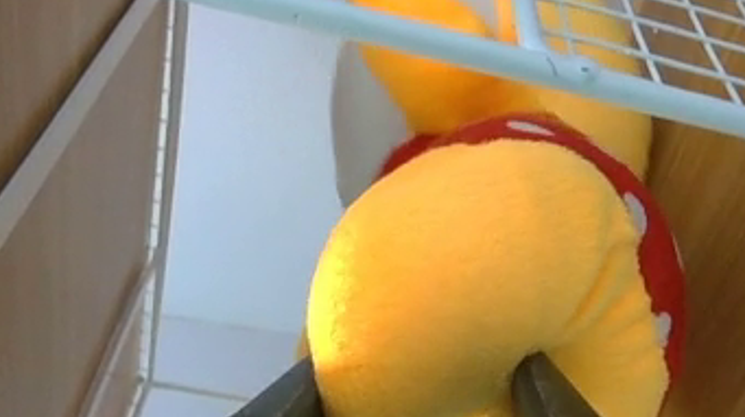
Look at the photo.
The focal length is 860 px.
Could you work out how far sideways the hand has to go to line up with the yellow toy @ (507, 241)?
right 1.3 cm
How far does the camera sit from the yellow toy @ (507, 241)?
approx. 12.9 cm
